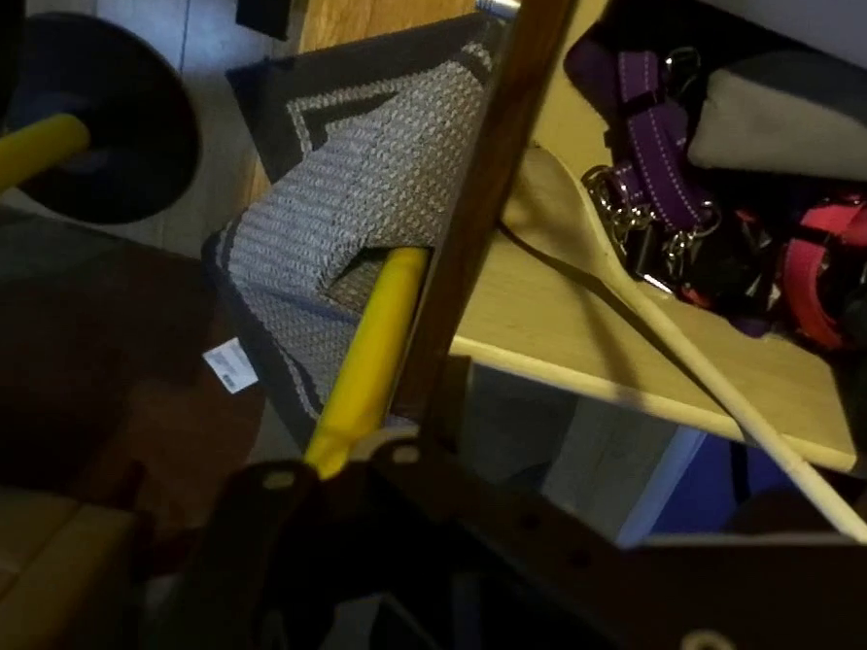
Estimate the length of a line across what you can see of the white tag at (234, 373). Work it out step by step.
Actual size ≈ 10.3 cm
Opposite edges: (219, 345), (243, 390)
Apparent size = √((243 - 219)² + (390 - 345)²) = 51 px
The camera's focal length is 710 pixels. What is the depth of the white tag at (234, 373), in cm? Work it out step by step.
Distance = focal length × actual size / apparent size = 710 × 10.3 / 51 = 143.4 cm
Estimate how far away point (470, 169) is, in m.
0.266
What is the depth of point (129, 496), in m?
1.580
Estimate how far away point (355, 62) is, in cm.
118.1
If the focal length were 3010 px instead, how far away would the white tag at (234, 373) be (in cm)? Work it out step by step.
Distance = focal length × actual size / apparent size = 3010 × 10.3 / 51 = 607.9 cm
